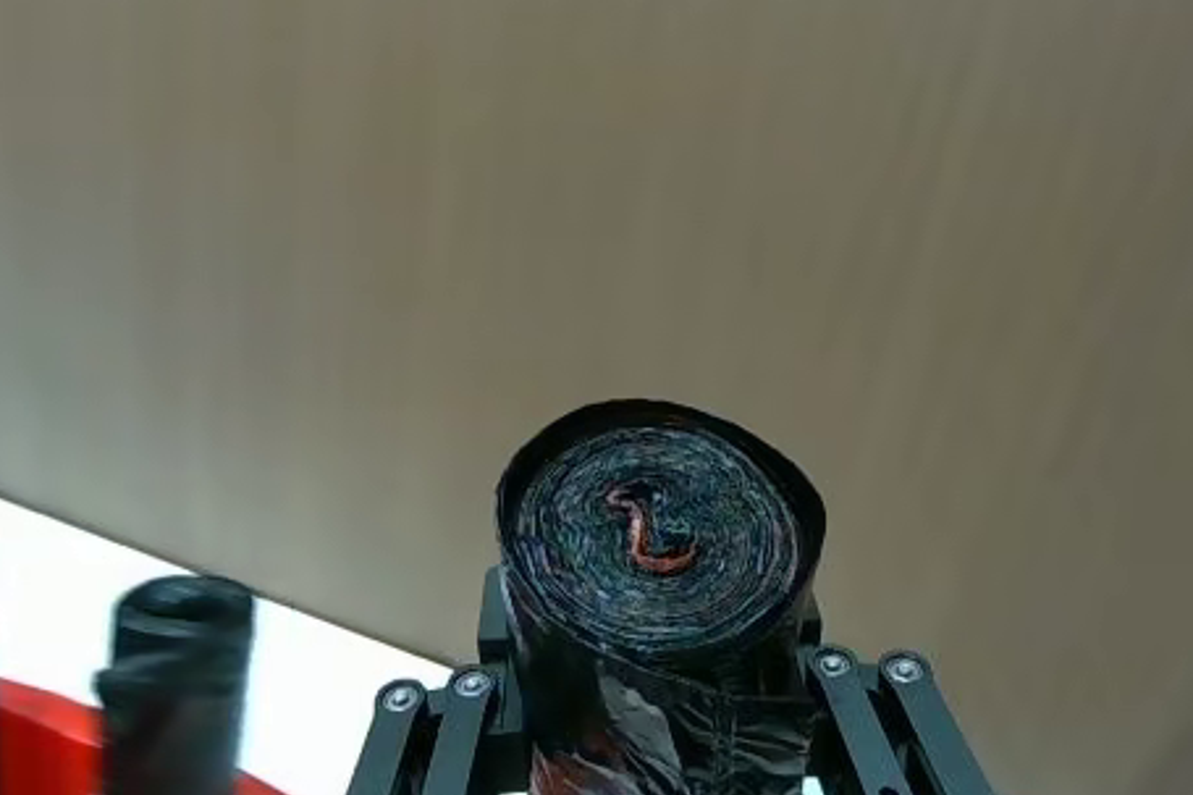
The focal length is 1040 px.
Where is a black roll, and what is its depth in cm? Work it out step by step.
Position in the image: (659, 531)
Endpoints: (510, 617), (808, 595)
Size in pixels = sqrt((808 - 510)**2 + (617 - 595)**2) = 299 px
True size ~ 3.8 cm
Depth = focal length * true size / size in pixels = 1040 * 3.8 / 299 = 13.2 cm
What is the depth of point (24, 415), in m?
0.59
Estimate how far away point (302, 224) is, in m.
0.49
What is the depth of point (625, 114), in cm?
42.3
